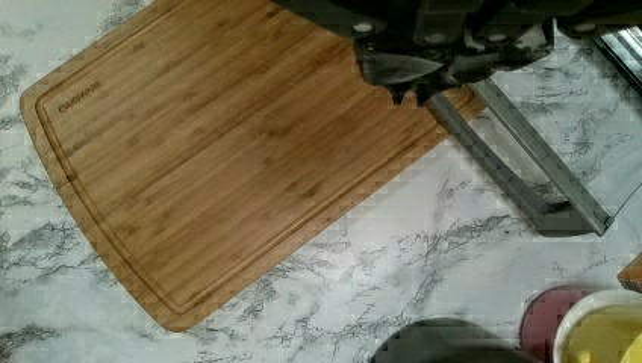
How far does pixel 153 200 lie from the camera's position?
1.509 feet

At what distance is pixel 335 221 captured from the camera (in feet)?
1.557

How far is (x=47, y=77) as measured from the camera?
1.584 ft

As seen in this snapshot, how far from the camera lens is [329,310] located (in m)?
0.463

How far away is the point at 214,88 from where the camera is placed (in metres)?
0.474

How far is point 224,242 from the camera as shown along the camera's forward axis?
455mm

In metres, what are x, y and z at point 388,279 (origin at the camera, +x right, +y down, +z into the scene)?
(0.060, 0.102, 0.467)

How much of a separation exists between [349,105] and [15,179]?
34.3 centimetres

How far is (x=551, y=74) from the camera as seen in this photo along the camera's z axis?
0.495 meters

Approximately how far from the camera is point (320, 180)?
461 millimetres

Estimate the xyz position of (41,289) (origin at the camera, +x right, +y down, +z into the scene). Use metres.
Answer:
(-0.281, 0.111, 0.460)

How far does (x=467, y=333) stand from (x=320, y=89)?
276mm

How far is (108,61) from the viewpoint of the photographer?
1.579 feet

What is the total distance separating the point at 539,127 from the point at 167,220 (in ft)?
1.278

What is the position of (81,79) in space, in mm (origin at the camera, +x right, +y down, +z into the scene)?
(-252, -100, 479)

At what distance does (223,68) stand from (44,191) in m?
0.217

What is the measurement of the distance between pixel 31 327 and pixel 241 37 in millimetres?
354

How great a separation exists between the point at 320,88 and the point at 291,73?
0.110ft
